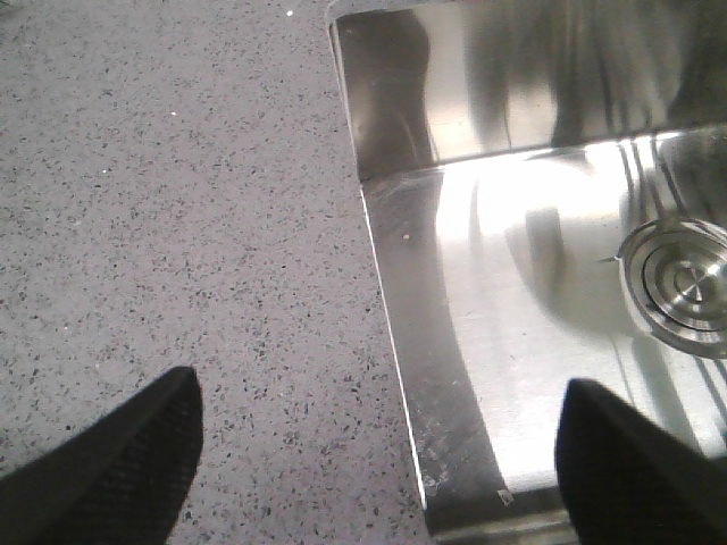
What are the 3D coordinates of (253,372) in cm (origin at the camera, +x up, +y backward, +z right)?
(-5.9, -25.9, -4.3)

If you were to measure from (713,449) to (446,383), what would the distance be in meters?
0.213

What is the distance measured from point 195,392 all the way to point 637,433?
3.10 inches

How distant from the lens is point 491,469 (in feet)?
1.427

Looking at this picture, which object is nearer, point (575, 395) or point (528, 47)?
point (575, 395)

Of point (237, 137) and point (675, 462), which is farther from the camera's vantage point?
point (237, 137)

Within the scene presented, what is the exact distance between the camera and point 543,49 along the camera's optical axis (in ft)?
1.482

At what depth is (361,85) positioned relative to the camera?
44.7cm

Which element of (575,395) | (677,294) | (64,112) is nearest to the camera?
(575,395)

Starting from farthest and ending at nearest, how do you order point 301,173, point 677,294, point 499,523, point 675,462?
point 677,294 → point 499,523 → point 301,173 → point 675,462

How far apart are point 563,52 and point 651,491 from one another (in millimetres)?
448

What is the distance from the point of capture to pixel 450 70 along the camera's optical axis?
1.481 ft

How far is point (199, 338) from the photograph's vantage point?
0.268m

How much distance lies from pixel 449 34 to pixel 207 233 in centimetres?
24.7

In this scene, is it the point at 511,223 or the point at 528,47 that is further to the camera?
the point at 511,223

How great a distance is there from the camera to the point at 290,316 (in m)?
0.272

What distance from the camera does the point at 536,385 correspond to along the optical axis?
1.512 feet

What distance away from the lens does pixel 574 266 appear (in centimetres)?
50.8

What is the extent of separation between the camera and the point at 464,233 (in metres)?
0.522

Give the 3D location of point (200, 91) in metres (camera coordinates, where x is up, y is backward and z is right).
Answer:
(0.095, -0.342, -0.089)

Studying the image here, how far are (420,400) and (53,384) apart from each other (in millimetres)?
284

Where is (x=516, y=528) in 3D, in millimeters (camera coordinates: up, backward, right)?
(-211, -418, 127)

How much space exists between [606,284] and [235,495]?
0.391 meters
